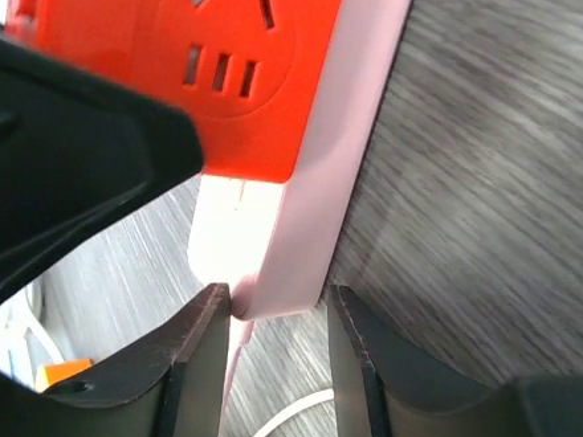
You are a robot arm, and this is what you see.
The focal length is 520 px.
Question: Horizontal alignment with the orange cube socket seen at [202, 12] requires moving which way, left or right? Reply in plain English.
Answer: The side of the gripper that the orange cube socket seen at [202, 12] is on is the left.

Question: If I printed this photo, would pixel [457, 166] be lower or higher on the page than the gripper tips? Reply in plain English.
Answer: Pixel [457, 166] is higher in the photo.

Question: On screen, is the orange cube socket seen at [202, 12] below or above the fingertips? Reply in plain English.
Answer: In the shot, the orange cube socket seen at [202, 12] is above the fingertips.

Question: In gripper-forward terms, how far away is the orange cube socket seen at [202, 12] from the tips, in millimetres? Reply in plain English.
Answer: Only counting the approach direction, the orange cube socket seen at [202, 12] is forward of the fingertip plane by 10 millimetres.

